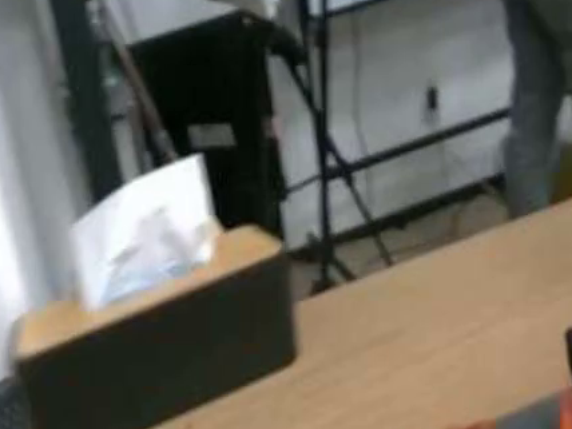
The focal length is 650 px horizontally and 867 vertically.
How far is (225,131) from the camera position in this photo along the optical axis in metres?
2.493

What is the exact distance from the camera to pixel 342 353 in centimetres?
55.3

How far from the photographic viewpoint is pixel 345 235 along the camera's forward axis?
2.851 meters

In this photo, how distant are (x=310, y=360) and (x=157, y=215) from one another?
0.522ft

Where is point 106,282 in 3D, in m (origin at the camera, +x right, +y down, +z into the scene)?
(-0.151, 0.043, 0.537)

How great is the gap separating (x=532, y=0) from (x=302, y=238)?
4.097 ft

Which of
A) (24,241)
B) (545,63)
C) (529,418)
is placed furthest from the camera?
(545,63)

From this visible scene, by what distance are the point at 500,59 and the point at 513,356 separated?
2.645 meters

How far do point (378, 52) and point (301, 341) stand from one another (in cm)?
231.6

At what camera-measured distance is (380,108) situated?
2.854 meters

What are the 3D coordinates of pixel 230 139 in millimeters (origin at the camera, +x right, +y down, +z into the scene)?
(-212, -203, 2484)

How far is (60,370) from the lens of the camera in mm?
477

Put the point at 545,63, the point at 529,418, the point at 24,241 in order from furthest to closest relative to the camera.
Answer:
the point at 545,63, the point at 24,241, the point at 529,418

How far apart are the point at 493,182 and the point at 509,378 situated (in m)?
2.688

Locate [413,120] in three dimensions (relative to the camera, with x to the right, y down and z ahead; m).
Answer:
(0.542, -0.291, 2.916)

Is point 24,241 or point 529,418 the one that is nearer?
point 529,418

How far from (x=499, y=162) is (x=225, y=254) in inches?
106.16

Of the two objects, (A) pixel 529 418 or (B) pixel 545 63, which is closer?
(A) pixel 529 418

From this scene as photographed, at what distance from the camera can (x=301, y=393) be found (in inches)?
20.25

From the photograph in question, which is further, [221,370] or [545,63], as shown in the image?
[545,63]

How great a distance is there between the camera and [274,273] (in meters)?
0.533

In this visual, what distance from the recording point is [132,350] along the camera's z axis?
49.7cm

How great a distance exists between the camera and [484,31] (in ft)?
9.573
